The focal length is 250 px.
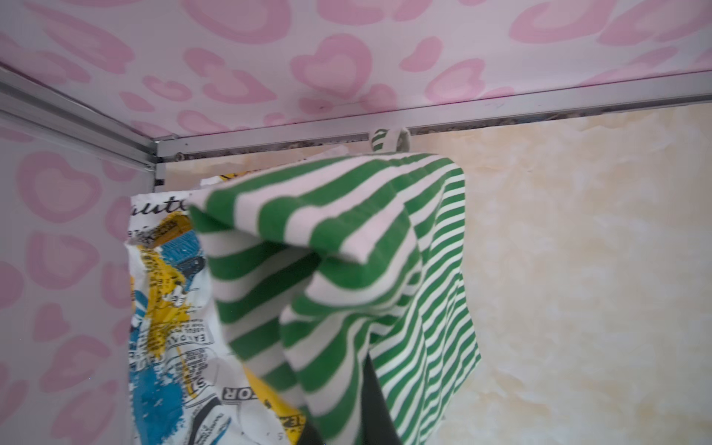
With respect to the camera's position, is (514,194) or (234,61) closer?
(234,61)

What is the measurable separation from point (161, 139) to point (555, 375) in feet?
1.660

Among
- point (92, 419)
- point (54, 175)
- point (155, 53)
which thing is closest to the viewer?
point (155, 53)

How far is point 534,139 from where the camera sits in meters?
0.238

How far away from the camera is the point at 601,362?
209 millimetres

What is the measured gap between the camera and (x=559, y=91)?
24.2 cm

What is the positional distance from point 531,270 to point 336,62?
245 millimetres

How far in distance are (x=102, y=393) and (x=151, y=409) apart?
0.472 feet

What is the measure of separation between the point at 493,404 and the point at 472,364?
58 mm

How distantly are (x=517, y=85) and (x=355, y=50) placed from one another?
17.0cm

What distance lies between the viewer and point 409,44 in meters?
0.200

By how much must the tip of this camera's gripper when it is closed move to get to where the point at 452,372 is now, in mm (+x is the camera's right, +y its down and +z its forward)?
(68, 40, 68)

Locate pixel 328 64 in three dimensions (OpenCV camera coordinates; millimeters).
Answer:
(-18, -129, 218)

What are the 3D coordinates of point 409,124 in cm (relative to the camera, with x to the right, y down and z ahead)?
(6.4, -9.7, 26.4)

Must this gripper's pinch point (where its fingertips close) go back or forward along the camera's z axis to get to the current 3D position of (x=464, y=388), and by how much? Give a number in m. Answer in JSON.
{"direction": "forward", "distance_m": 0.131}

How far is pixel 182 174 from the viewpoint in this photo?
311mm

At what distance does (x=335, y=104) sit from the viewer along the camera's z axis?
10.69 inches

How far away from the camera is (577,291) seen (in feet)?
0.713

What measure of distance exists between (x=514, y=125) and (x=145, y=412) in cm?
43.9

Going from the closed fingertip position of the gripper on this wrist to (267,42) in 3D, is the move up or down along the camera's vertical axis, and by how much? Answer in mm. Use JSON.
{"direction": "up", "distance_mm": 183}

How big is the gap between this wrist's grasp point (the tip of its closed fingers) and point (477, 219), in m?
0.199

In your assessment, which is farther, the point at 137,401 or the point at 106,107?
the point at 106,107

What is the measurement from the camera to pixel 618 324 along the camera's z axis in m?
0.209

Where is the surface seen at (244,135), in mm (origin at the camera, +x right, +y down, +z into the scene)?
(-130, -101, 312)

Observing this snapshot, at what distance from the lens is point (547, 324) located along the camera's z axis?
0.219m

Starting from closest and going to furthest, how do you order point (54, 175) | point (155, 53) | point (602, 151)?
point (155, 53) → point (602, 151) → point (54, 175)
